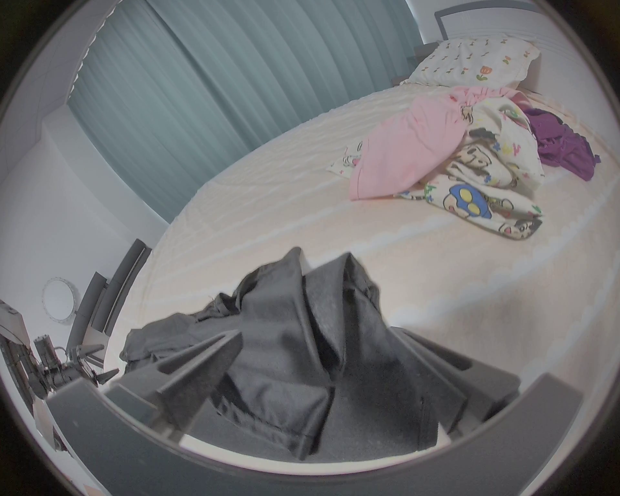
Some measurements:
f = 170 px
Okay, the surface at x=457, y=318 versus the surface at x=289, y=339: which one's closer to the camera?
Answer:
the surface at x=457, y=318
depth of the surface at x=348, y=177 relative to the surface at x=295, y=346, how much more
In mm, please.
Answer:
128 mm
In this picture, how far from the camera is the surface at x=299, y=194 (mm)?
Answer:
294 mm
